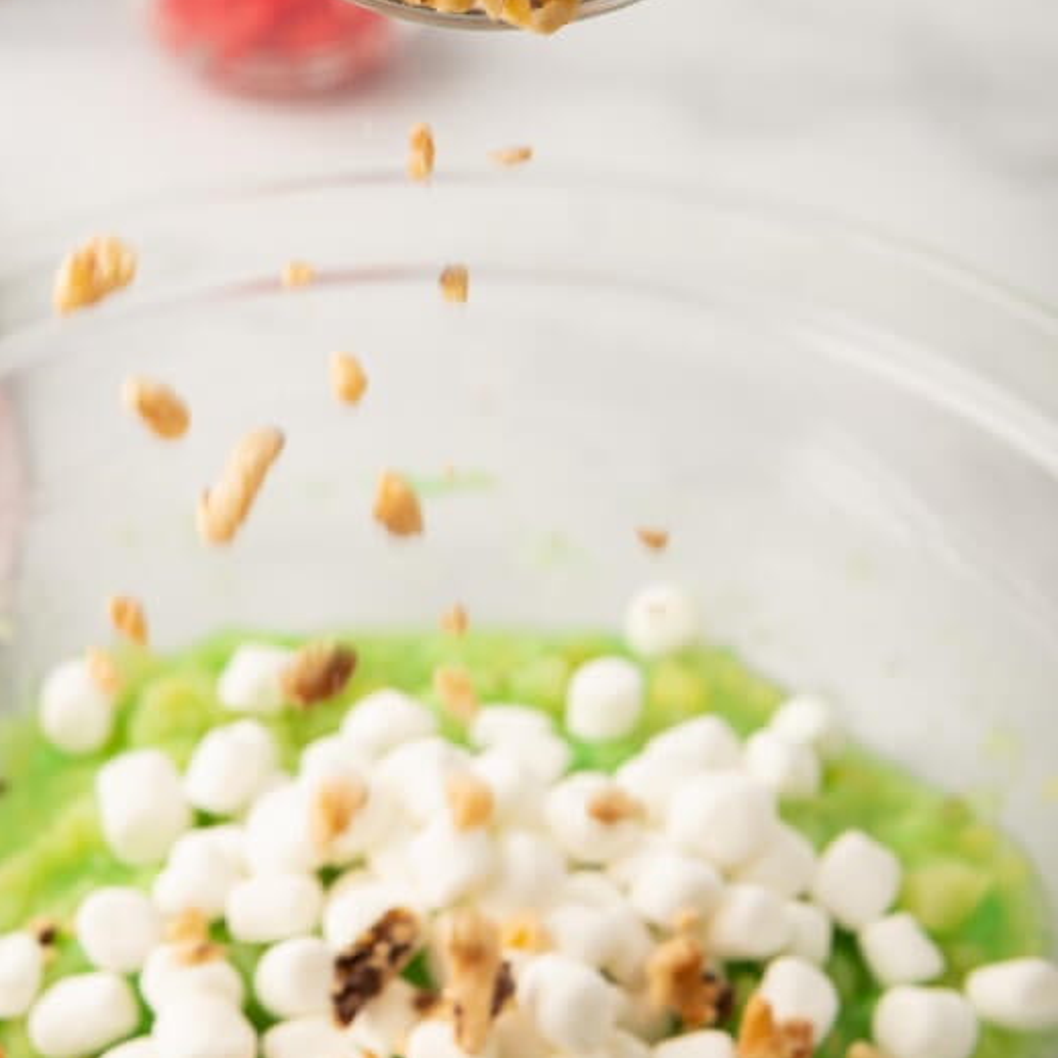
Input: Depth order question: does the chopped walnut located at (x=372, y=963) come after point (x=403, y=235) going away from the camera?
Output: no
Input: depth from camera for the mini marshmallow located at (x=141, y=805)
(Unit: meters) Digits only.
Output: 0.400
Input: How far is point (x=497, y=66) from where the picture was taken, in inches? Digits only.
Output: 20.3
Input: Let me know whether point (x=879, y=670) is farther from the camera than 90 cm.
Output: no
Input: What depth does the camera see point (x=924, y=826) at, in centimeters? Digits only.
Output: 41.1
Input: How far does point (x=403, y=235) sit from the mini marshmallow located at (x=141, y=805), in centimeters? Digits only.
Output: 8.5
